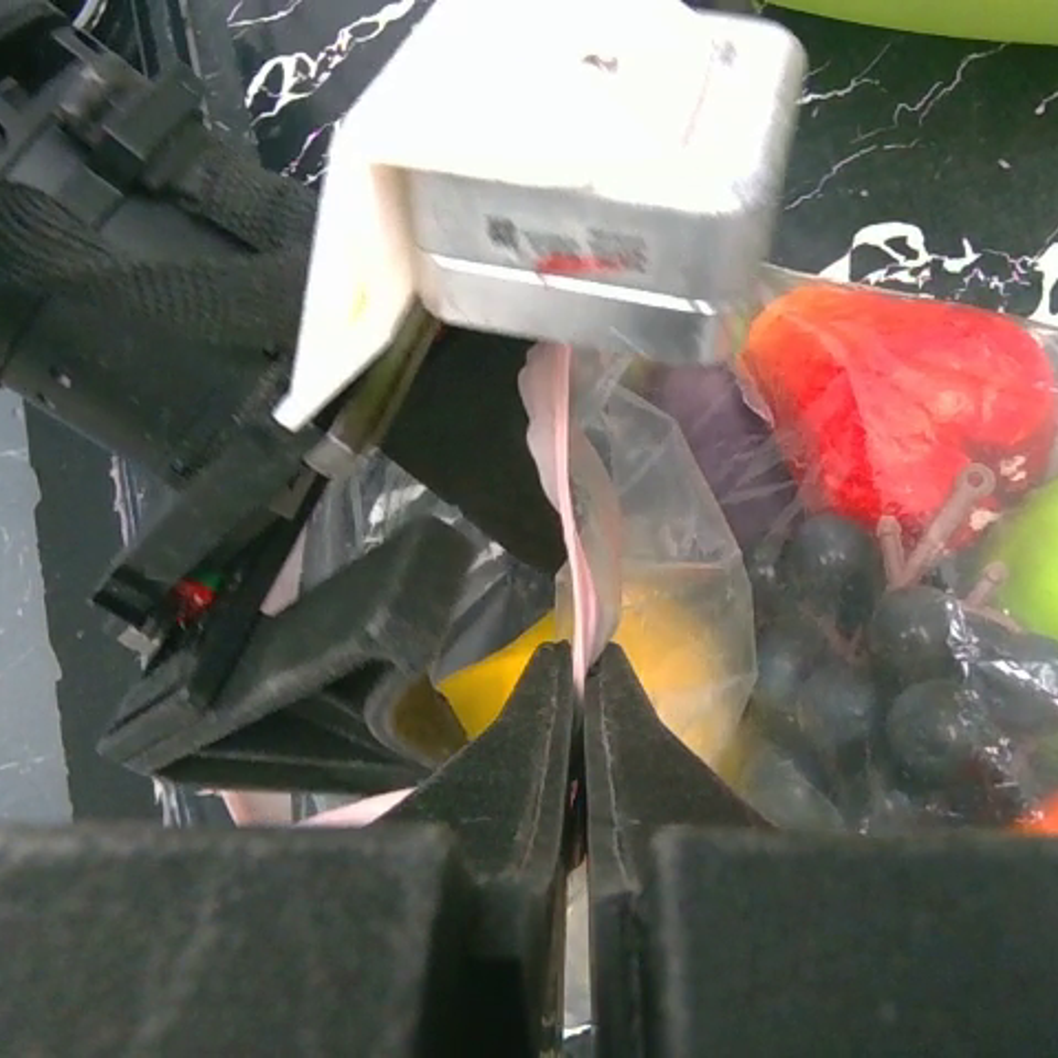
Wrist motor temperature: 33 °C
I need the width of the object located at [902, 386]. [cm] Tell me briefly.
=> It's about 6.1 centimetres across.
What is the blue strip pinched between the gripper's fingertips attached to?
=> The strip is pink, not blue.
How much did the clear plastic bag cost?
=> Can't tell from a photo.
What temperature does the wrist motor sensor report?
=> The wrist motor sensor reports 33 °C.
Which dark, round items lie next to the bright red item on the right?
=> A bunch of dark grapes, possibly fake, lies just below the red item.
